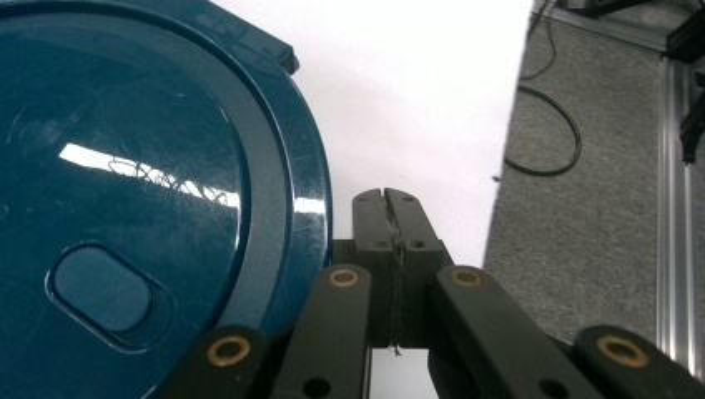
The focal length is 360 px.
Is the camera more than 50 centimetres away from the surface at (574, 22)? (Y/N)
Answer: Y
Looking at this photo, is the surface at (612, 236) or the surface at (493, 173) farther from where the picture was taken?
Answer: The surface at (612, 236)
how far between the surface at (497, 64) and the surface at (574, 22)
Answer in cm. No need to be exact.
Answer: 118 centimetres
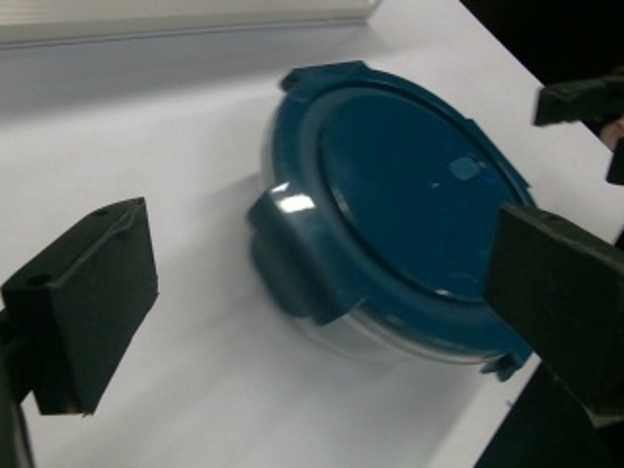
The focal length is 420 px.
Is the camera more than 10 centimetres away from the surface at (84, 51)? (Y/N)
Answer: Y
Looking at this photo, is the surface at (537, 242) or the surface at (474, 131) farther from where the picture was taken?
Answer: The surface at (474, 131)
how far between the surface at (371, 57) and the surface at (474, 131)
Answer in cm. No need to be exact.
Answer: 18 centimetres
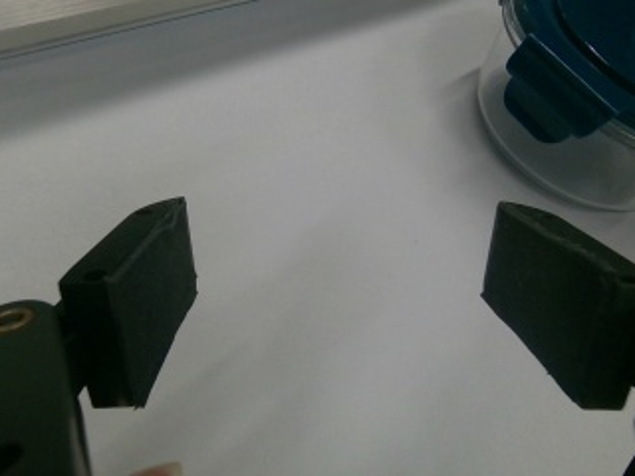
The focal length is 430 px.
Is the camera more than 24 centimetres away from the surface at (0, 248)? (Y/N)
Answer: N
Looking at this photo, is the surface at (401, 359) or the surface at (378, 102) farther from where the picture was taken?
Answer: The surface at (378, 102)
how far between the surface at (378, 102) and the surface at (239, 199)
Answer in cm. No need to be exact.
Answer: 11 centimetres
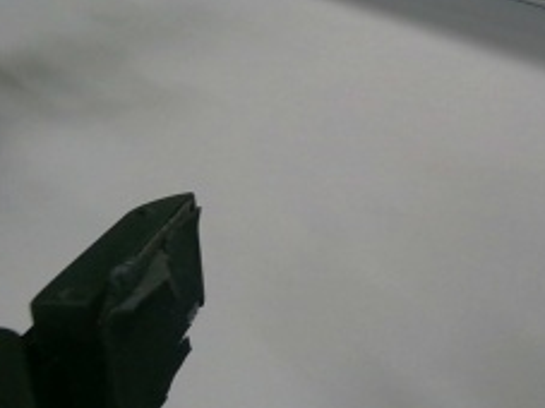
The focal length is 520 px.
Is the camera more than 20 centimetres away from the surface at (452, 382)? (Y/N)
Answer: N
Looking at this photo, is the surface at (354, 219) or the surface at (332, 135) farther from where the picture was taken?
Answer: The surface at (332, 135)
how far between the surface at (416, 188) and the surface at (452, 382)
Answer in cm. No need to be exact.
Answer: 8 centimetres
